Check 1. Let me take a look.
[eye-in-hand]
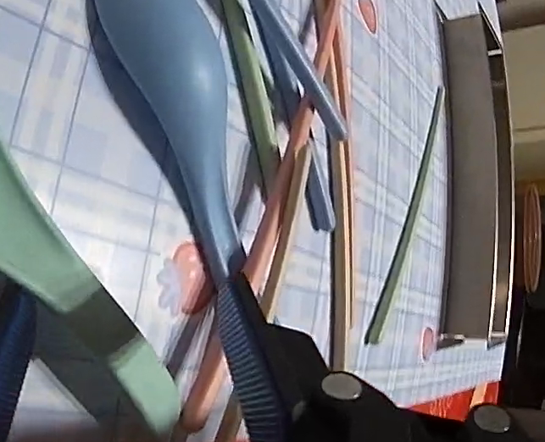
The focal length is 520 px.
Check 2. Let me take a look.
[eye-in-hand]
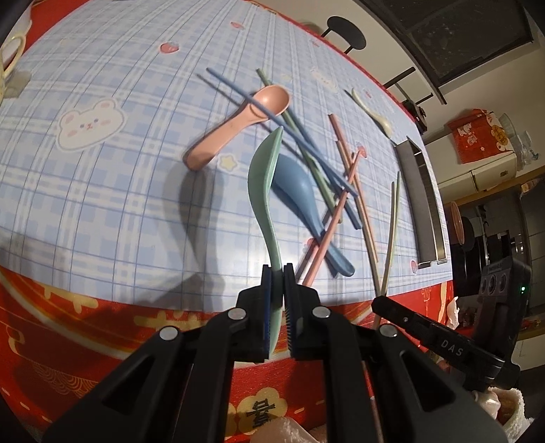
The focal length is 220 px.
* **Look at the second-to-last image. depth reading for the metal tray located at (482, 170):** 400mm
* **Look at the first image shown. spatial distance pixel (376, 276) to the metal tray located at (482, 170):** 173mm
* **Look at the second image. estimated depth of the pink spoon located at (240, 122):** 179mm
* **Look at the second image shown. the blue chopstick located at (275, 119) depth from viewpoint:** 208mm
